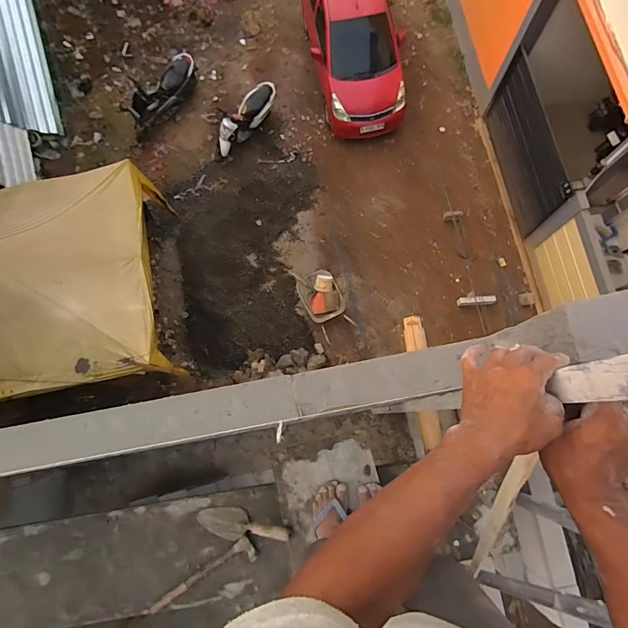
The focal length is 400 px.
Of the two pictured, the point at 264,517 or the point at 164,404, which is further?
the point at 264,517

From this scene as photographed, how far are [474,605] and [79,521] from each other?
1.160m

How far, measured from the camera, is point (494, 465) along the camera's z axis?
34.0cm

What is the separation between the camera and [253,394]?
651 mm

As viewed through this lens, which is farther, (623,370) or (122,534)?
(122,534)

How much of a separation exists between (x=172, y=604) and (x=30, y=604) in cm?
48.2

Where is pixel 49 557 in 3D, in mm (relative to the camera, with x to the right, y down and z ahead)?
(-856, 798, 1289)

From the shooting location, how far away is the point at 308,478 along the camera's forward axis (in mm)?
1211

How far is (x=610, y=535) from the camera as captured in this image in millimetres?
347

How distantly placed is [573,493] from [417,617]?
0.910 feet

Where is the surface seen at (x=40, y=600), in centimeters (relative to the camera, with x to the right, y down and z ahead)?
(-86.9, 91.8, 126.1)

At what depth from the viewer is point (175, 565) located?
1236 millimetres

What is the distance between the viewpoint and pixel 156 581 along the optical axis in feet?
4.053

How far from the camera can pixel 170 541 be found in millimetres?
1232

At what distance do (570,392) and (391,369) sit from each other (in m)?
0.303

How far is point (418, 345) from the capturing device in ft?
4.594

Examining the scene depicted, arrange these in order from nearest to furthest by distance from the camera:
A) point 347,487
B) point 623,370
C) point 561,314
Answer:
1. point 623,370
2. point 561,314
3. point 347,487

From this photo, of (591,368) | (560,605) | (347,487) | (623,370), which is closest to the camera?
(623,370)

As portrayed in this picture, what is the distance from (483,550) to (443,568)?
0.446 ft

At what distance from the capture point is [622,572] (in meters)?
0.330

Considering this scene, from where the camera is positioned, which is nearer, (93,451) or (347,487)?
(93,451)

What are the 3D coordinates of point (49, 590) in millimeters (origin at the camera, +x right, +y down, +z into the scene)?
(-793, 835, 1188)

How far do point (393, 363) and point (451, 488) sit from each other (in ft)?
1.107
